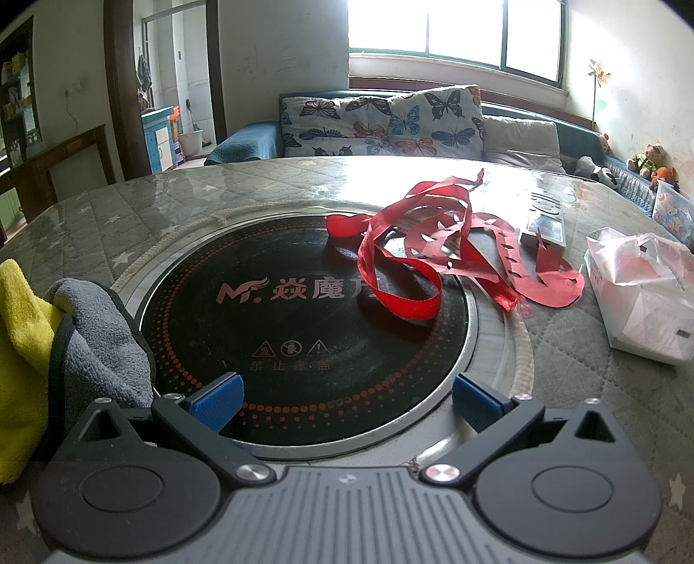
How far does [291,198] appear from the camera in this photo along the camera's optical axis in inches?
13.00

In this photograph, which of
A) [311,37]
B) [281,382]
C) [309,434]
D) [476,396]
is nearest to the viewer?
[476,396]

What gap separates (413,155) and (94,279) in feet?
5.330

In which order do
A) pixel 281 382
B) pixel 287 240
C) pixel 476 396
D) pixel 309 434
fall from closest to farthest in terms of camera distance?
pixel 476 396 → pixel 309 434 → pixel 281 382 → pixel 287 240

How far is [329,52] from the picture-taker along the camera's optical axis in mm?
1447

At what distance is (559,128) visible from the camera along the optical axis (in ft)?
5.072

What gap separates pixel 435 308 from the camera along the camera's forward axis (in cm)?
18.7

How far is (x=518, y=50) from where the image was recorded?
6.060ft

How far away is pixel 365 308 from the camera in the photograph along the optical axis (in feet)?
0.649

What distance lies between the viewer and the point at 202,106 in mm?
3248

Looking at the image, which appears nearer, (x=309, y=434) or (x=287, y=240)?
(x=309, y=434)

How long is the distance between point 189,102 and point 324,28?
2.851 m

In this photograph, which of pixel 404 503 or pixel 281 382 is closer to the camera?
pixel 404 503

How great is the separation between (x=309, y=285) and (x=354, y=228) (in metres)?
0.066

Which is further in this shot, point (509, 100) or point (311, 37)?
point (509, 100)

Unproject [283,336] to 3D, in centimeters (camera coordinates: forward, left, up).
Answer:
(18.0, 3.6, -1.9)

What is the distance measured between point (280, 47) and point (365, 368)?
6.520ft

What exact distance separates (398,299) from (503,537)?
15.3cm

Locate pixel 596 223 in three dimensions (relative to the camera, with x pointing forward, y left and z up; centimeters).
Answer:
(30.9, -31.6, 10.0)

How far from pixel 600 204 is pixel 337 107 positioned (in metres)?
1.428

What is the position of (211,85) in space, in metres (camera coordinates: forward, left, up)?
(1.502, 0.813, 1.315)

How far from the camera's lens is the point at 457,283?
21.5 cm

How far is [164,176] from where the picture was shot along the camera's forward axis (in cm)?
44.5
